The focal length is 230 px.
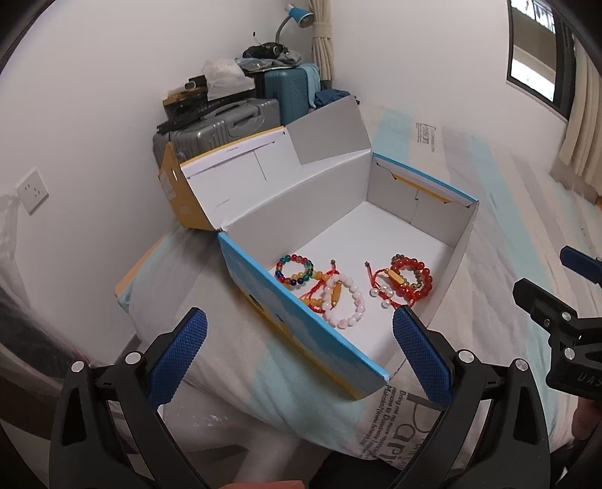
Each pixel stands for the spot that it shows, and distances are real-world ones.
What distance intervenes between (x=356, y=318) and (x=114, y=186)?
2.594 feet

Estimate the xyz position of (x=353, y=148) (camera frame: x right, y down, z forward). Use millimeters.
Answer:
(114, -206, 442)

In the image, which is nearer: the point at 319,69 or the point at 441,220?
the point at 441,220

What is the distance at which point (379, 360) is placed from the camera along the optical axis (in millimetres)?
255

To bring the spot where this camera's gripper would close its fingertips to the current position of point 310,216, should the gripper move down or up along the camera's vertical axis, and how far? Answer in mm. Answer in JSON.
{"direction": "up", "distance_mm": 84}

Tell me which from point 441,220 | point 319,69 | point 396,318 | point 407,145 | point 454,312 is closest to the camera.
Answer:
point 396,318

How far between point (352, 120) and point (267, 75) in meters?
0.598

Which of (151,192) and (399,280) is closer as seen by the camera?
(399,280)

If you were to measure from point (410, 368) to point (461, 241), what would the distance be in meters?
0.218

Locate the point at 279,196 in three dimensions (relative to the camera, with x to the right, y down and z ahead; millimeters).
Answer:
(-26, -66, 301)

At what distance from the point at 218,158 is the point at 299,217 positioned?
0.821ft

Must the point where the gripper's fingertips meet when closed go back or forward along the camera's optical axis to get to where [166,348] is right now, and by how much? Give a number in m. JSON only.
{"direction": "back", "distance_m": 0.059}

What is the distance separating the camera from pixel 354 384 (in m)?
0.192

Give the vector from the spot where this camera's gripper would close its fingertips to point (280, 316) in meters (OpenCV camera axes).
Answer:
(-0.020, 0.039, 0.107)

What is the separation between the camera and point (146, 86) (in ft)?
1.657

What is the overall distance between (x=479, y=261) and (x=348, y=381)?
369mm

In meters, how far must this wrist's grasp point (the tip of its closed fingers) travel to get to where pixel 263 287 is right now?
0.103

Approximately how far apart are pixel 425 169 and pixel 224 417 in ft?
3.745

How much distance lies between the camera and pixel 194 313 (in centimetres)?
9.7

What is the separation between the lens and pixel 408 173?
1.245ft

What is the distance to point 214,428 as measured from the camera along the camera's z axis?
63.6 cm

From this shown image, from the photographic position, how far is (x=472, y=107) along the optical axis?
0.782m

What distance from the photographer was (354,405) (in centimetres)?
22.0

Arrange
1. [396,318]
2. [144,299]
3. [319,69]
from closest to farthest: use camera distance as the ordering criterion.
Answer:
[396,318], [144,299], [319,69]

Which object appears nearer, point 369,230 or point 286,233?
point 286,233

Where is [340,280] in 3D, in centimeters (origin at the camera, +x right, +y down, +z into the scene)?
(6.1, 4.8, 33.0)

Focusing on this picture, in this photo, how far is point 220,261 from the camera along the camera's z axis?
0.352m
